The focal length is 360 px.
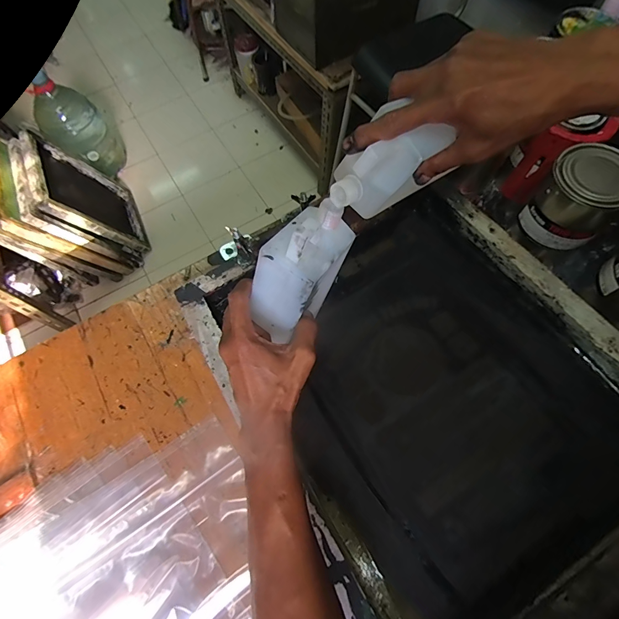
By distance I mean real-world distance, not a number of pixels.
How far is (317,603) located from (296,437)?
20.3 cm

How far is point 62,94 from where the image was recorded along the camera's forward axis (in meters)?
1.312

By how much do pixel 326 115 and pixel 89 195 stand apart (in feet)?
2.995

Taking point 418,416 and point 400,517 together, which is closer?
point 400,517

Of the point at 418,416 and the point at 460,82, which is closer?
the point at 460,82

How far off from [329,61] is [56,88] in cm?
98.8

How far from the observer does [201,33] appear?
174.6 cm

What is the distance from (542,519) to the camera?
1.394 feet

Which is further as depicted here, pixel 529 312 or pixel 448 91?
pixel 529 312

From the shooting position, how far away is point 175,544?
1.457 feet

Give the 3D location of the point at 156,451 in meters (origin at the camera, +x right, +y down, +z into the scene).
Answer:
(-0.206, 0.191, 0.488)

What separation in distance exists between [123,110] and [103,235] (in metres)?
0.814

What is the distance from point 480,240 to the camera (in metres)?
0.554

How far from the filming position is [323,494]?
436 millimetres

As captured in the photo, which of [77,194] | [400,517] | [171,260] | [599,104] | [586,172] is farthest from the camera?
[171,260]

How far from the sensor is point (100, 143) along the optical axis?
147.5 centimetres

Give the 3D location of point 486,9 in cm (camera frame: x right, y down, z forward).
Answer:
(45.0, -76.1, 91.9)

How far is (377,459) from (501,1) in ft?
3.619

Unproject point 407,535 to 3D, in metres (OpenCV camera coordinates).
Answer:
(0.112, 0.260, 0.415)

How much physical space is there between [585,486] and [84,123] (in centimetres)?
181.2

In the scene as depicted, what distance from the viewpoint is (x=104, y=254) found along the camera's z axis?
4.272ft

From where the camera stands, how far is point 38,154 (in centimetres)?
116.4

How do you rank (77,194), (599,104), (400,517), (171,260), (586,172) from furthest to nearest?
1. (171,260)
2. (77,194)
3. (586,172)
4. (400,517)
5. (599,104)
